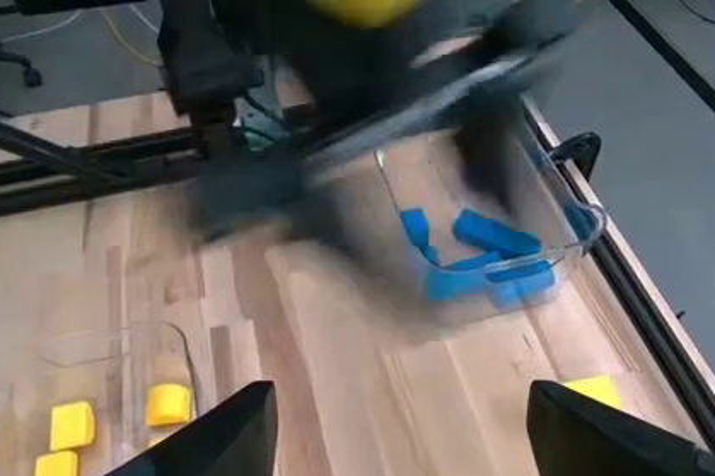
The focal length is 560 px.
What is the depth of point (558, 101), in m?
2.061
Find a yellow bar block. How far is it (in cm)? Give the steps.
Position in the image: (169, 394)
Opposite edges: (147, 405), (191, 405)
Span in the image = 191 − 147 = 44 px
True span ≈ 3.9 cm
Depth = focal length × true span / span in the image = 560 × 3.9 / 44 = 49.6 cm
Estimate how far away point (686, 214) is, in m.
1.742
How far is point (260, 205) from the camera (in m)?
0.204
